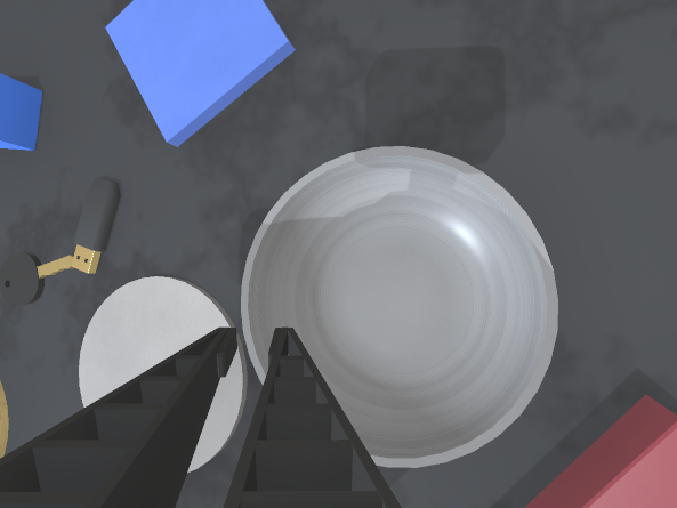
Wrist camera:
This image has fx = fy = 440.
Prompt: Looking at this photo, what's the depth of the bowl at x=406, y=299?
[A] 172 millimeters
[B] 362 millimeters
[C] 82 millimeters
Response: A

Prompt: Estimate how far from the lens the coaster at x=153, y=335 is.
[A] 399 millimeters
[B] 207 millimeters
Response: B

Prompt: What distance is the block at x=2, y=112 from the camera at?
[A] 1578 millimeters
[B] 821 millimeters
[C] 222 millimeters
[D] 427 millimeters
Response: C

